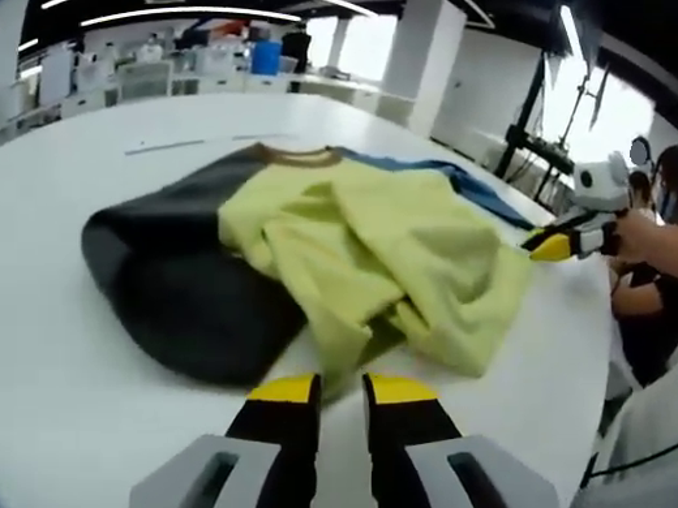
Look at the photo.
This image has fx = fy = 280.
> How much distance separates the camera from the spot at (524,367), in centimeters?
The camera is 15.2 centimeters from the spot at (524,367).
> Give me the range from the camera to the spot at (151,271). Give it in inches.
Its depth is about 5.7 inches.
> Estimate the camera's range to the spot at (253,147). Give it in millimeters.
About 327 millimeters from the camera.
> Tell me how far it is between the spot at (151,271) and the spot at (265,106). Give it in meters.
About 0.648 meters apart.
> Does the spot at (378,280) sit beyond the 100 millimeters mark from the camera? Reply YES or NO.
YES
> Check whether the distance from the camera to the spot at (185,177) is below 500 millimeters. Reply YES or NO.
YES
